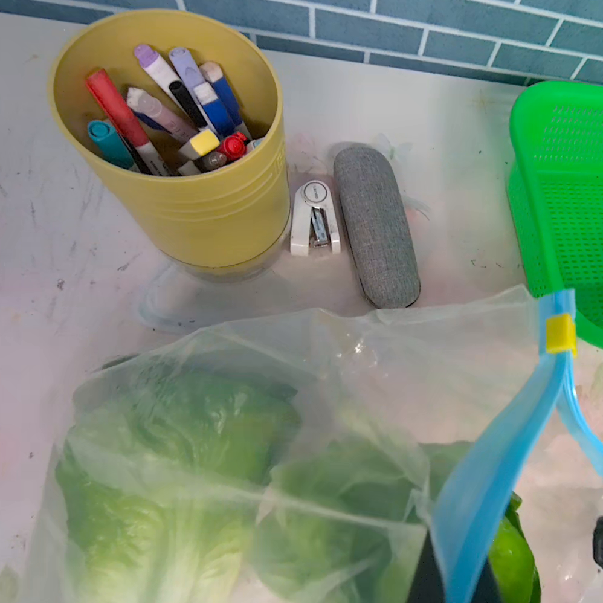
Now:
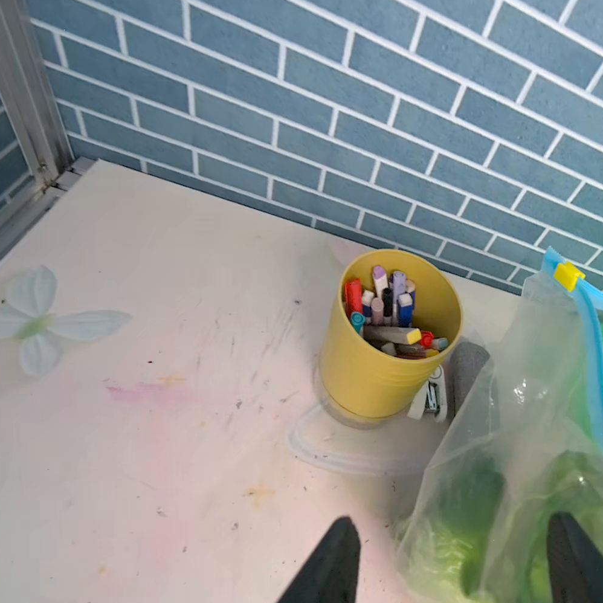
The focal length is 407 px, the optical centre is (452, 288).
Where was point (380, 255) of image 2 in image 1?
[140, 24]
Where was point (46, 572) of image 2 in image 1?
out of view
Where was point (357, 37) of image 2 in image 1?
out of view
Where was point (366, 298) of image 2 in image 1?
[133, 101]
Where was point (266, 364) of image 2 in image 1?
[87, 227]
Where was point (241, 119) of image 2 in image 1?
out of view
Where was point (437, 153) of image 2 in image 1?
out of view
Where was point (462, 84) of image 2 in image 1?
out of view
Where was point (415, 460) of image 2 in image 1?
[314, 300]
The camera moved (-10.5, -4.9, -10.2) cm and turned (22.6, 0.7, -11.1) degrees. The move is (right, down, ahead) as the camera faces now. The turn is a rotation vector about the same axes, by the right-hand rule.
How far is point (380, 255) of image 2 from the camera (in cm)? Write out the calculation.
Match in image 1: (140, 24)
Lens distortion: small, but non-square pixels can throw off triangulation
Depth by eye ≈ 39.6 cm
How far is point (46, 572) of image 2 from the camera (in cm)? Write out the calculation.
Match in image 1: out of view, so can't triangulate
Depth by eye ≈ 29.2 cm
